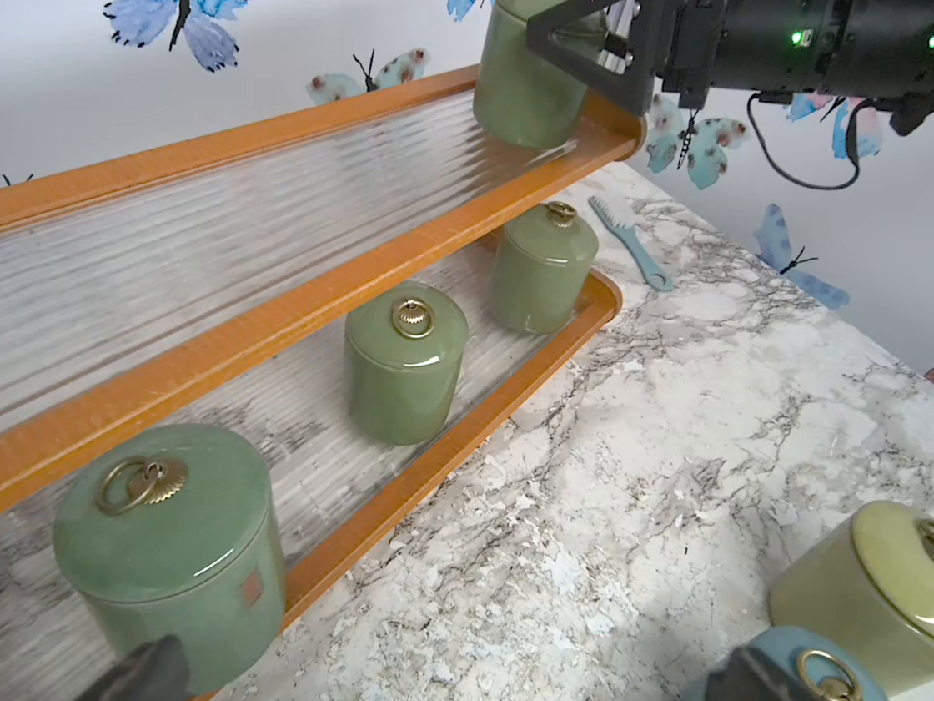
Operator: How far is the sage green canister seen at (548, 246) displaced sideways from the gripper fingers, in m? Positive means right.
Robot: 0.079
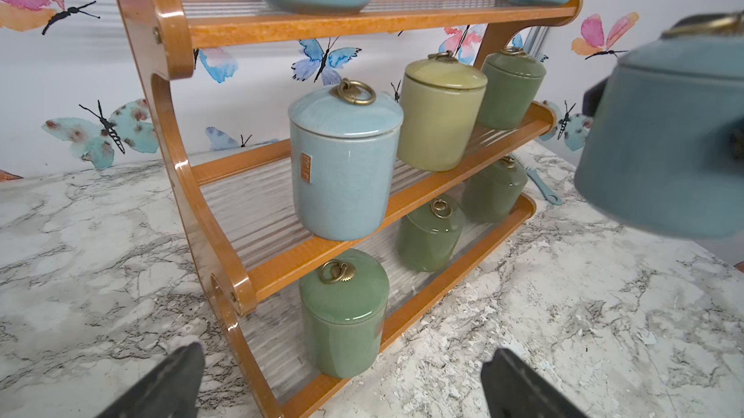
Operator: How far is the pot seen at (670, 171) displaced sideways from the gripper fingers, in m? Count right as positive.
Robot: 0.153
